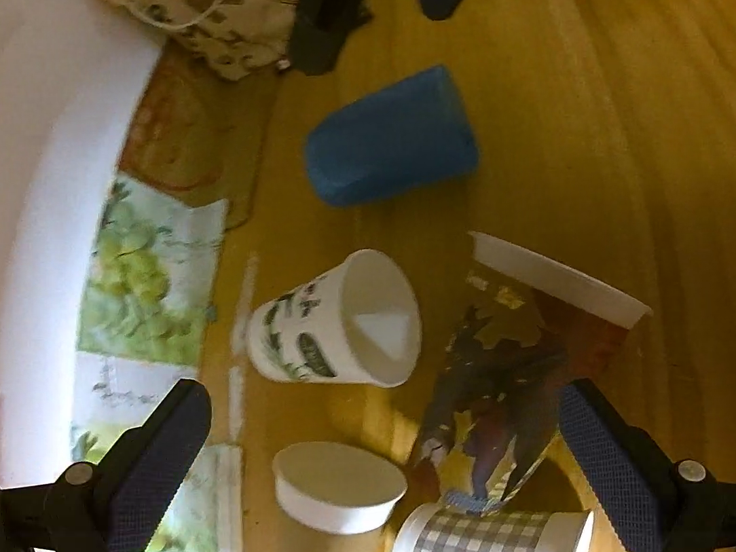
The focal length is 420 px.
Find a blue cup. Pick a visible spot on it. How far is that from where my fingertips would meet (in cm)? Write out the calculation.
Where the fingertips would meet: pixel (379, 372), depth ≈ 13.1 cm
Blue cup: pixel (392, 144), depth ≈ 22.8 cm
Forward = object depth - fingertip depth = 22.8 - 13.1 = 9.7 cm
Right of the fingertips ≈ 0.7 cm
Down from the fingertips ≈ -10.1 cm
Total distance = sqrt(forward^2 + right^2 + down^2) = sqrt(9.7^2 + 0.7^2 + (-10.1)^2) = 14.0 cm
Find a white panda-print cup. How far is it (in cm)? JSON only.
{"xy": [337, 322], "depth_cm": 19.3}
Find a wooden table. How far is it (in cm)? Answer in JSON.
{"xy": [684, 135], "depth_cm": 19.1}
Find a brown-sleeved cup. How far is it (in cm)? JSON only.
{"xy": [333, 514], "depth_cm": 16.7}
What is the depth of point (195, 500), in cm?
29.5
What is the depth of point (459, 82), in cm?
27.8
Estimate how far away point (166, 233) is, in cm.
35.3
